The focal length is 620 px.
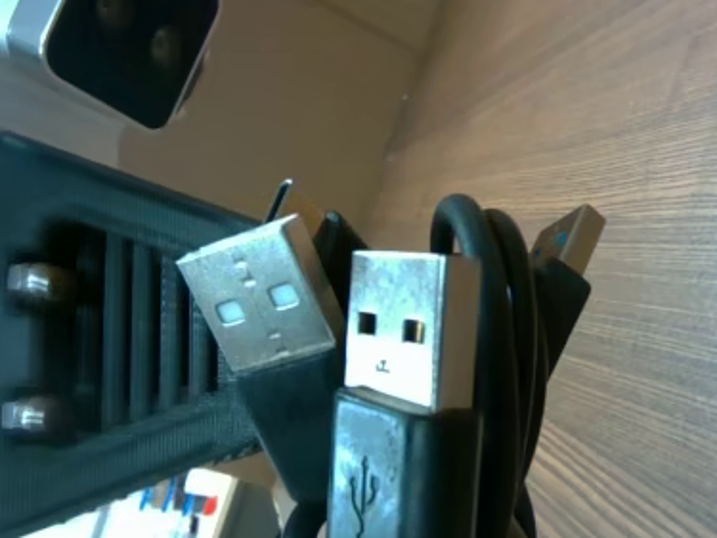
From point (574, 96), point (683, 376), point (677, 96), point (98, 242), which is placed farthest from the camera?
point (574, 96)

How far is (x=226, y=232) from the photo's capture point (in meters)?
0.103

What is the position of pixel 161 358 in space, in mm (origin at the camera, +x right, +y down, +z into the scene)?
(-31, 15, 104)

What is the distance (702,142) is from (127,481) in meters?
0.286

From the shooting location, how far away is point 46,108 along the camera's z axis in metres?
0.145

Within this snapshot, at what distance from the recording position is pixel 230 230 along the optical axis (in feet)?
0.337

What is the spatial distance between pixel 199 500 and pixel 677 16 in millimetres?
2011

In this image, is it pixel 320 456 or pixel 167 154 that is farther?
pixel 167 154

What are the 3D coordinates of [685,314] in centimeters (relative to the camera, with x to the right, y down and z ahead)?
(14.3, 2.0, 25.5)

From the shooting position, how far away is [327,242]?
0.310ft

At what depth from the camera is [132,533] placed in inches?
78.87

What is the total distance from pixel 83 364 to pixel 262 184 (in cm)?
79.6

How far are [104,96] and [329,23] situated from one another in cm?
80.9

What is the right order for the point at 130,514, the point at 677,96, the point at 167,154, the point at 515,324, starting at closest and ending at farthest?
the point at 515,324
the point at 677,96
the point at 167,154
the point at 130,514

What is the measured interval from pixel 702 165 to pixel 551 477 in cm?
17.2

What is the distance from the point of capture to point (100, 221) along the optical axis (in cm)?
10.5

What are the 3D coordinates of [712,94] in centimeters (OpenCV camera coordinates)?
(17.3, -8.6, 28.6)

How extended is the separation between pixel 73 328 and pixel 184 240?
24 mm

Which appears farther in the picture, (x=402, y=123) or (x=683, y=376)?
(x=402, y=123)

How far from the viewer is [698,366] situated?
239mm

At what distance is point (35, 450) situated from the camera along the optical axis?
0.327 feet

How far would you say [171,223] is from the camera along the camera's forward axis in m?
0.104

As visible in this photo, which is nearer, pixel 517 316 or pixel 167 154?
pixel 517 316
